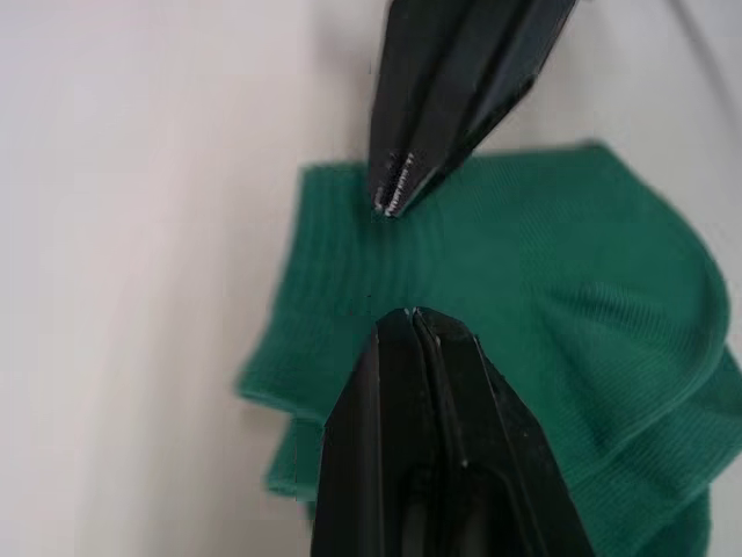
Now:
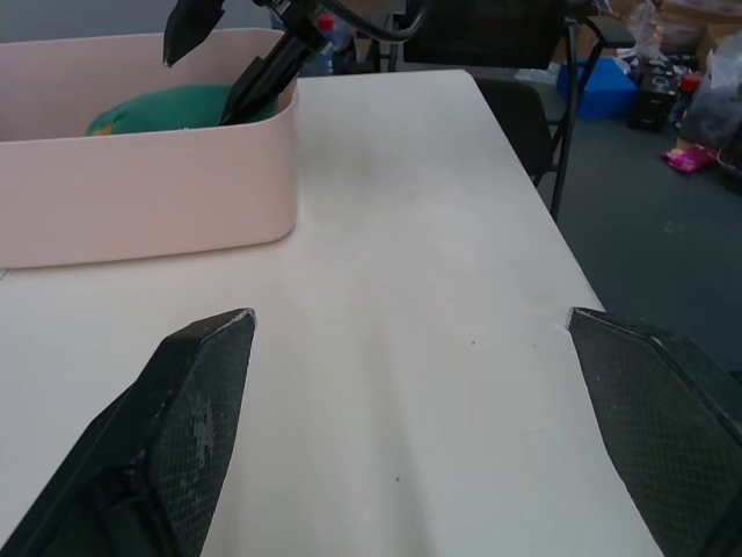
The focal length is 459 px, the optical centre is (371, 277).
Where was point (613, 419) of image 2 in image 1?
on the gripper
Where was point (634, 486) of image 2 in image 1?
on the gripper
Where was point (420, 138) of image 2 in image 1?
out of view
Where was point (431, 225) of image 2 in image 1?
out of view
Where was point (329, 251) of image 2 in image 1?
out of view
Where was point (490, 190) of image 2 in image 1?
out of view
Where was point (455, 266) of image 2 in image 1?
out of view
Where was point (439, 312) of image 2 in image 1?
out of view
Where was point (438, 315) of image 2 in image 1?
out of view
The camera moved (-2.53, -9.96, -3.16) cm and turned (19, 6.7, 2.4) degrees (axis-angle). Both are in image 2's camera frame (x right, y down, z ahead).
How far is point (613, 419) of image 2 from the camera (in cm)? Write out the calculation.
In image 1: it moves with the camera, so can't triangulate
Estimated depth ≈ 8.2 cm
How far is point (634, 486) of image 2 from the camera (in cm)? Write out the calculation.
In image 1: it moves with the camera, so can't triangulate
Estimated depth ≈ 7.5 cm
